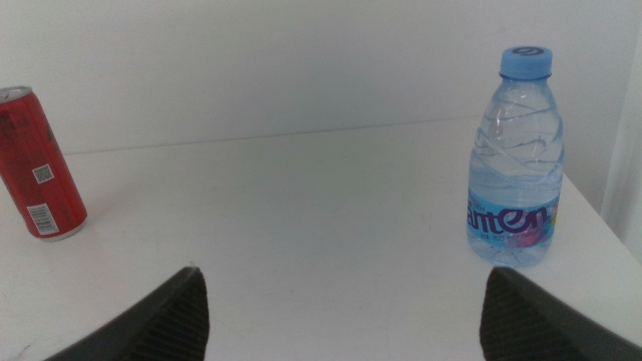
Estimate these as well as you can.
> Tell me which way, left or right, the TCP should go for the red can. Answer in a sentence.
For alignment with the red can, the direction of travel is left.
> How far away from the viewer does the red can sit? Answer in a sentence.
The picture puts the red can at a depth of 42 cm.
